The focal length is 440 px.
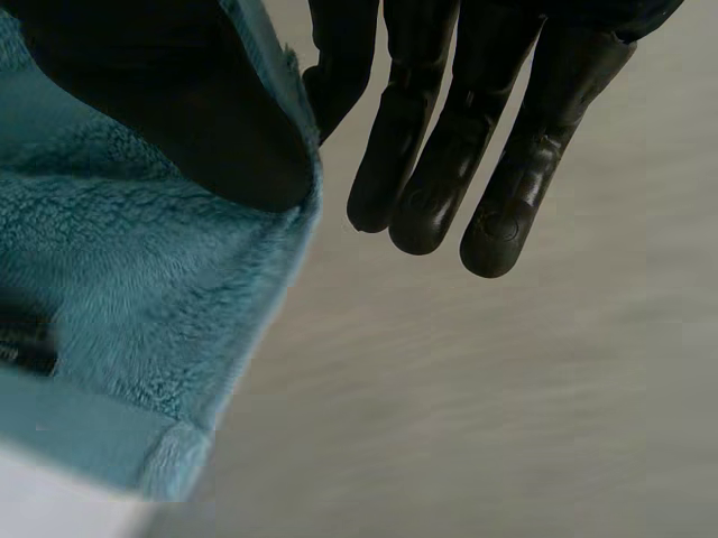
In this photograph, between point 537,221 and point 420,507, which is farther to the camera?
point 420,507

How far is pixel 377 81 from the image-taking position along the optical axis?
522mm

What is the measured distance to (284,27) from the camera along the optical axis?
509mm

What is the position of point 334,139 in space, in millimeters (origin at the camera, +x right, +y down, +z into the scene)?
(-25, -154, 540)

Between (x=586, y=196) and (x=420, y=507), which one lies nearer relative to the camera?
(x=586, y=196)

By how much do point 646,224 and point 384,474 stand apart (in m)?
0.503

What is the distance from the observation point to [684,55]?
50.8 centimetres

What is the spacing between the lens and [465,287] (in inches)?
23.10

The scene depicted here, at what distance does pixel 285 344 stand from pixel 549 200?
15.53 inches

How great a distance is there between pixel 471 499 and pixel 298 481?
26.5cm

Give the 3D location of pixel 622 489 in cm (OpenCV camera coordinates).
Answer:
(40.6, 34.1, 66.5)

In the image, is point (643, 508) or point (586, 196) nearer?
point (586, 196)

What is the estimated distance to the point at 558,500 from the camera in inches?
26.40

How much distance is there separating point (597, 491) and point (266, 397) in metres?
0.520

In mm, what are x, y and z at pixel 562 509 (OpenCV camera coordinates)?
(320, 377, 675)

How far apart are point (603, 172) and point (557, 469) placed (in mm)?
434

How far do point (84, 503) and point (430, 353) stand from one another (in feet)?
1.416

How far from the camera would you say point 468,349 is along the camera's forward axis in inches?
23.99

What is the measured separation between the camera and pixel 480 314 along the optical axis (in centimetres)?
59.6

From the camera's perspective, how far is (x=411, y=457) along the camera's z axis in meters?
0.653

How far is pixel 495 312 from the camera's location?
0.595m
